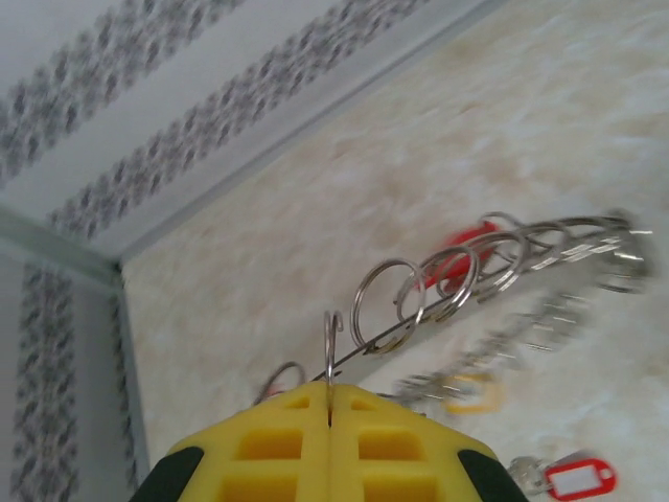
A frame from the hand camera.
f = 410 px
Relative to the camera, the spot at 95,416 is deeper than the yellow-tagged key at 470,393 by 0.147 m.
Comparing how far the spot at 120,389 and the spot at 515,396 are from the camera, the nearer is the spot at 515,396.
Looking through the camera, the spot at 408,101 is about 0.516 m away.
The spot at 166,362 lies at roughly 0.499 m from the camera.
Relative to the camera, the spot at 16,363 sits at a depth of 0.448 m.
